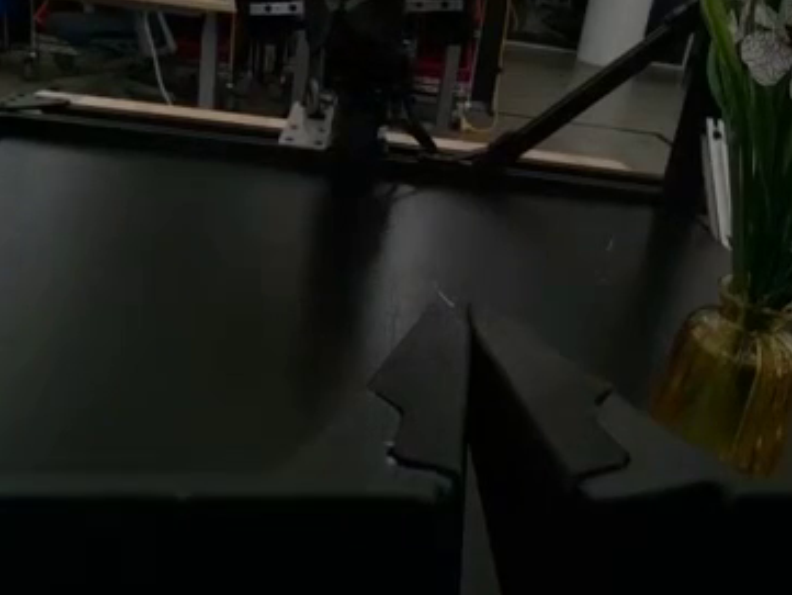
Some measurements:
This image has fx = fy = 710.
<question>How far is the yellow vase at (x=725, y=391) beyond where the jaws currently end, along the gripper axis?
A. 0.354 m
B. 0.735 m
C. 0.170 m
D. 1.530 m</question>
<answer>C.</answer>
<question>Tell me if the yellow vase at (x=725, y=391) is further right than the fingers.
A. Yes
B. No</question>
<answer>A.</answer>
